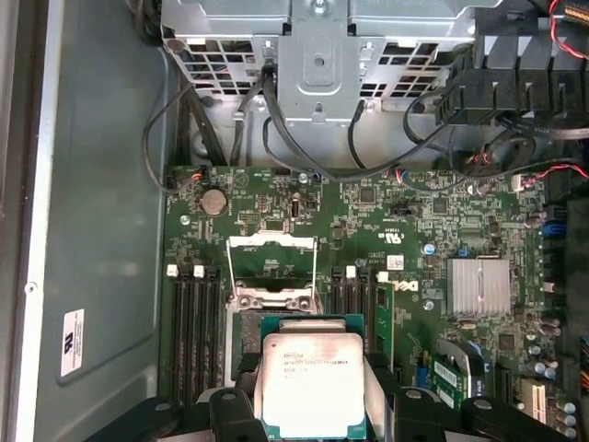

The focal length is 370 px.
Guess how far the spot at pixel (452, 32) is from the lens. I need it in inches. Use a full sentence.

The camera sees the spot at pixel (452, 32) at a depth of 8.7 inches.

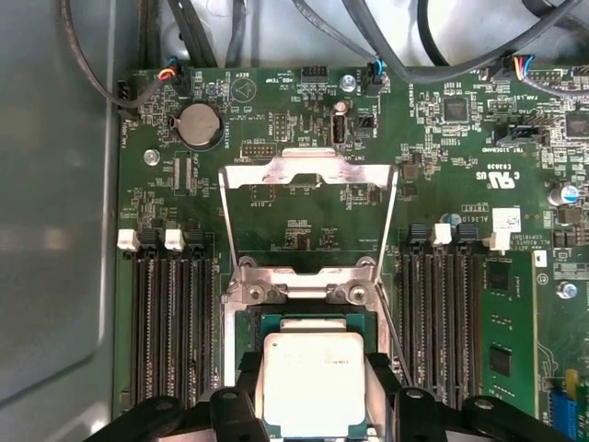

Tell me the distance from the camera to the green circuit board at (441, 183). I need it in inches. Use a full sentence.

The z-distance from the camera to the green circuit board at (441, 183) is 6.8 inches.

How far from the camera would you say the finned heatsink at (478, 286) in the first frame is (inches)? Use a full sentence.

The finned heatsink at (478, 286) in the first frame lies at roughly 10.9 inches from the camera.

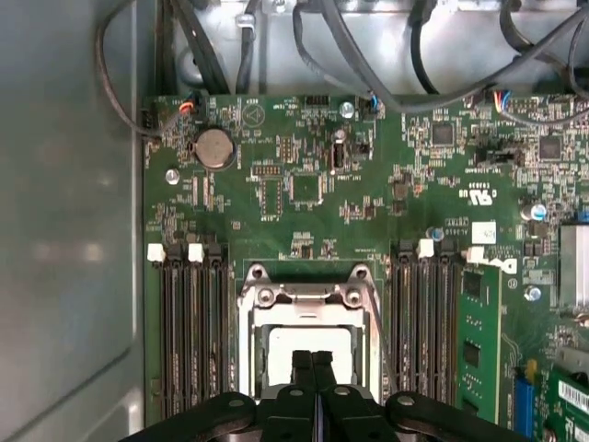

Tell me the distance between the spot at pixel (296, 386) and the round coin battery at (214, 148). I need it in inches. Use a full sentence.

The vector from the spot at pixel (296, 386) to the round coin battery at (214, 148) has a length of 5.0 inches.

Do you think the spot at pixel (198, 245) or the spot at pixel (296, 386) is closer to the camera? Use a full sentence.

In this photo, of the spot at pixel (198, 245) and the spot at pixel (296, 386), the one closer to the camera is the spot at pixel (296, 386).

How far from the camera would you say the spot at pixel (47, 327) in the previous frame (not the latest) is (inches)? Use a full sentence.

The range from the camera to the spot at pixel (47, 327) in the previous frame (not the latest) is 5.1 inches.

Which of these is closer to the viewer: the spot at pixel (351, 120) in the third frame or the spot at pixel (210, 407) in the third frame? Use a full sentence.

When the spot at pixel (351, 120) in the third frame and the spot at pixel (210, 407) in the third frame are compared by distance to the camera, the closer is the spot at pixel (210, 407) in the third frame.

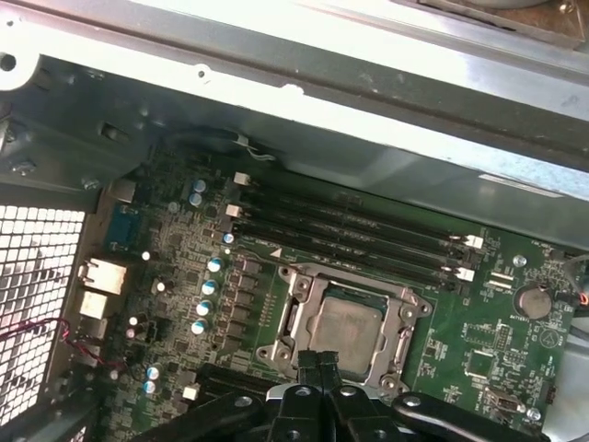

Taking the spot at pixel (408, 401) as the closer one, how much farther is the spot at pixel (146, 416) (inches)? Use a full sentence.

The additional distance from the camera to the spot at pixel (146, 416), beyond the spot at pixel (408, 401), is 5.2 inches.

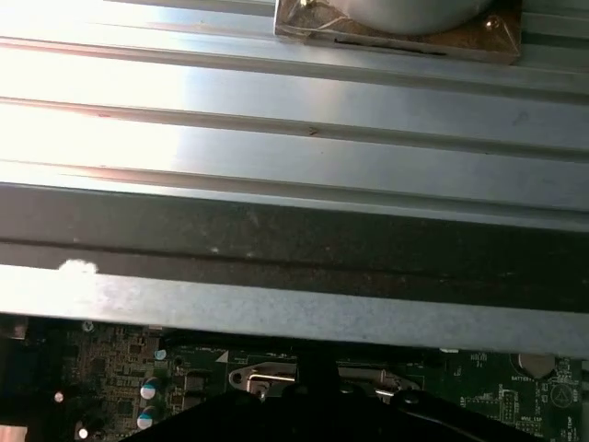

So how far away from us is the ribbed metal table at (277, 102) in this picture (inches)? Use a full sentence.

The camera is separated from the ribbed metal table at (277, 102) by 9.2 inches.

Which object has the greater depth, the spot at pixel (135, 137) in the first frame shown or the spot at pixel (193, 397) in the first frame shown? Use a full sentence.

Measured from the camera, the farther of the spot at pixel (135, 137) in the first frame shown and the spot at pixel (193, 397) in the first frame shown is the spot at pixel (193, 397) in the first frame shown.

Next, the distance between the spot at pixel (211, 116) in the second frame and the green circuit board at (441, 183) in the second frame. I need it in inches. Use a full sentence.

Taking depth into account, the spot at pixel (211, 116) in the second frame and the green circuit board at (441, 183) in the second frame are 4.4 inches apart.

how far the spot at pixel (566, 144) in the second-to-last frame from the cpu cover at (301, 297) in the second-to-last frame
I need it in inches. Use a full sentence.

In the real scene, the spot at pixel (566, 144) in the second-to-last frame and the cpu cover at (301, 297) in the second-to-last frame are separated by 6.8 inches, point to point.

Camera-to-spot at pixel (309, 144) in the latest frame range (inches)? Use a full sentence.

The scene depth at the spot at pixel (309, 144) in the latest frame is 9.1 inches.

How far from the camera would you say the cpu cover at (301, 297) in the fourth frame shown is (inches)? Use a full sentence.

The cpu cover at (301, 297) in the fourth frame shown has a depth from the camera of 9.3 inches.

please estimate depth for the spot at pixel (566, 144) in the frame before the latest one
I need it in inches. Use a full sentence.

By my estimate, the spot at pixel (566, 144) in the frame before the latest one is 3.5 inches from the camera.

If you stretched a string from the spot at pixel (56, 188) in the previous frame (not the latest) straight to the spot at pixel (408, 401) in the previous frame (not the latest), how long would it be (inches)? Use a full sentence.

The segment joining the spot at pixel (56, 188) in the previous frame (not the latest) and the spot at pixel (408, 401) in the previous frame (not the latest) has a length of 6.5 inches.

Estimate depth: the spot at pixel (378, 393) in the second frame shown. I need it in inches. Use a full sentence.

The spot at pixel (378, 393) in the second frame shown sits 4.9 inches from the camera.

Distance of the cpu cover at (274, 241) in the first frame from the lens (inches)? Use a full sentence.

The cpu cover at (274, 241) in the first frame has a depth from the camera of 11.4 inches.

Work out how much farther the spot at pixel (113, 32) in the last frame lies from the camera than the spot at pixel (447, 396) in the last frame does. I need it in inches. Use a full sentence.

The additional distance from the camera to the spot at pixel (113, 32) in the last frame, beyond the spot at pixel (447, 396) in the last frame, is 1.5 inches.

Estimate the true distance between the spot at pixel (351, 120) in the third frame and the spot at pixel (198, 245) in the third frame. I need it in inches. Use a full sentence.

Measured point to point, the spot at pixel (351, 120) in the third frame and the spot at pixel (198, 245) in the third frame are 4.1 inches apart.

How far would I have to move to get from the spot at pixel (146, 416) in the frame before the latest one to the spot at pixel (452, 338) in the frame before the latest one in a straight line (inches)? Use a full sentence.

The distance from the spot at pixel (146, 416) in the frame before the latest one to the spot at pixel (452, 338) in the frame before the latest one is 8.2 inches.

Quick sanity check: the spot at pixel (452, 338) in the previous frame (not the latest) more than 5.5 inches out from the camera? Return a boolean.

True

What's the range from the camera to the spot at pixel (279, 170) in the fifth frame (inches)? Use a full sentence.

Relative to the camera, the spot at pixel (279, 170) in the fifth frame sits at a depth of 9.0 inches.

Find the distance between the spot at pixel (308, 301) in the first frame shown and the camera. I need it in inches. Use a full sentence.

The spot at pixel (308, 301) in the first frame shown lies at roughly 11.1 inches from the camera.

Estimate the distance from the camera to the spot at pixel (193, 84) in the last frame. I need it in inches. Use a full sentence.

The scene depth at the spot at pixel (193, 84) in the last frame is 9.2 inches.

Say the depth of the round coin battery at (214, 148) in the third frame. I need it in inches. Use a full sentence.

The estimated depth of the round coin battery at (214, 148) in the third frame from the camera is 7.6 inches.

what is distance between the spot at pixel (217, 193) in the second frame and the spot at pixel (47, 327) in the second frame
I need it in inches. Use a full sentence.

Between the spot at pixel (217, 193) in the second frame and the spot at pixel (47, 327) in the second frame, the distance is 3.4 inches.

